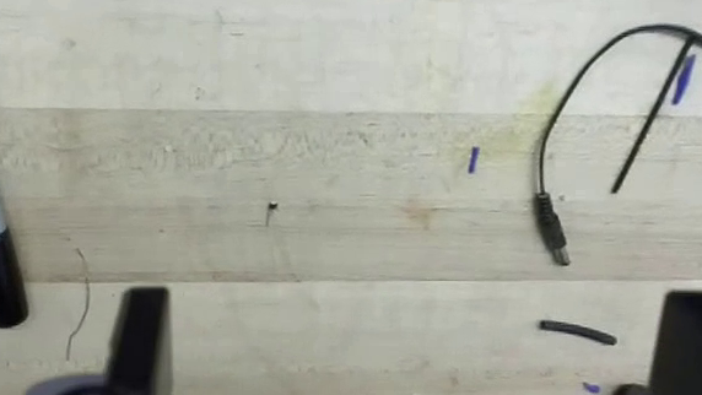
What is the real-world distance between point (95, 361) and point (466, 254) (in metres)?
0.208

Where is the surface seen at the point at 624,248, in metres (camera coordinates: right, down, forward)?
(0.147, 0.028, 0.509)

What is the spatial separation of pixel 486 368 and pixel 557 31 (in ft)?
0.621

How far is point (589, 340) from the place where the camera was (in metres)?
0.525

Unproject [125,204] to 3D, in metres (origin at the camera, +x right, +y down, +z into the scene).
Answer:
(-0.114, 0.003, 0.446)

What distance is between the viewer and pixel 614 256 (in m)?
0.510

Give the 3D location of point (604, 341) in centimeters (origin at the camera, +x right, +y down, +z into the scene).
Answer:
(14.1, 8.2, 52.4)

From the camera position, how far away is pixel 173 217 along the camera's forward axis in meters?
0.453

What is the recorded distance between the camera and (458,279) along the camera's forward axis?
49.6 cm

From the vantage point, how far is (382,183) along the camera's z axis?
1.539ft

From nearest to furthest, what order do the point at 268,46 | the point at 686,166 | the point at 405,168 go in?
the point at 268,46 → the point at 405,168 → the point at 686,166

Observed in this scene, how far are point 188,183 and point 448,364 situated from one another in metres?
0.182

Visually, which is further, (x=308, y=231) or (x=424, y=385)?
(x=424, y=385)

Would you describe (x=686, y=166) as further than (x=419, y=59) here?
Yes

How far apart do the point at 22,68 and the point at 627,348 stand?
0.364 meters

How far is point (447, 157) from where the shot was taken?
47.1cm

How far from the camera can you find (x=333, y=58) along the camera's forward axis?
0.442m

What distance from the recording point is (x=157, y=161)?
1.450 ft

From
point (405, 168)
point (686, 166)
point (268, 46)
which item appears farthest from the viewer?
point (686, 166)

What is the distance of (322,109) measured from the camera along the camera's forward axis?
0.450m

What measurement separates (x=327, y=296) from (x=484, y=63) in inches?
5.71

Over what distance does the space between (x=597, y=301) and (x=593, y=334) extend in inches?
0.77
